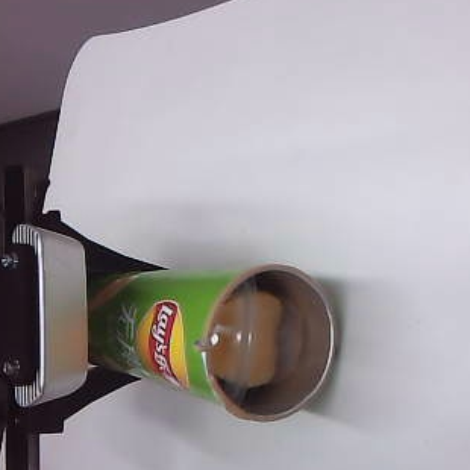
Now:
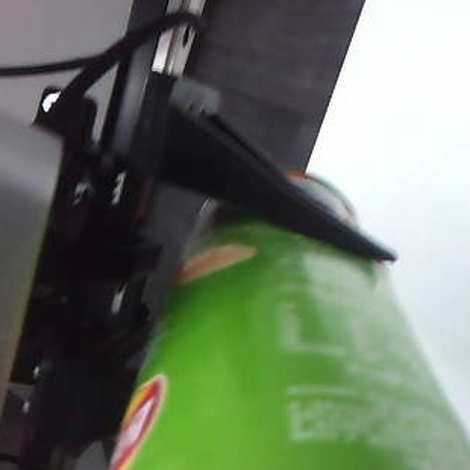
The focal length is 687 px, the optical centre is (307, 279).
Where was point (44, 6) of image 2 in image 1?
out of view
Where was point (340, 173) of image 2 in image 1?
hidden
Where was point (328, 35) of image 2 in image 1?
hidden
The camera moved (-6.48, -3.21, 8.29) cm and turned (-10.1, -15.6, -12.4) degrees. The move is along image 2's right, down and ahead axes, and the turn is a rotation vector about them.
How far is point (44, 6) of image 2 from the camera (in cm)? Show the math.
In image 1: out of view, so can't triangulate
Estimated depth ≈ 253.2 cm
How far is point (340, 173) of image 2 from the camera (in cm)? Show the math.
In image 1: hidden, so can't triangulate
Estimated depth ≈ 54.7 cm
